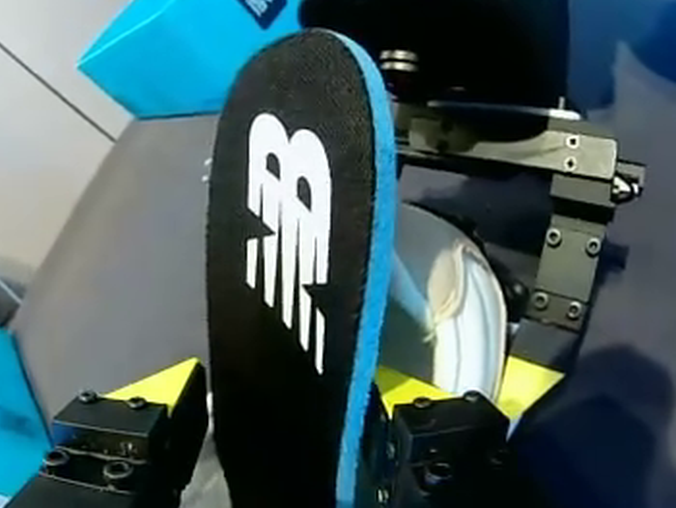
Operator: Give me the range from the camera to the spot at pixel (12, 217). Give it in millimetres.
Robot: About 1224mm.
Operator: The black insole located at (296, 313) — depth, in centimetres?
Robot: Approximately 9cm.
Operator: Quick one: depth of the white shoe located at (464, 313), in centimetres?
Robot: It's 10cm away.
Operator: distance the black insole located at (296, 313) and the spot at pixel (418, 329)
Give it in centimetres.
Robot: About 3cm apart.
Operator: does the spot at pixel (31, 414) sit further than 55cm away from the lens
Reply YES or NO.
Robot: NO
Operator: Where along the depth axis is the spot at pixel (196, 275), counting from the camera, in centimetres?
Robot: Maybe 32cm.
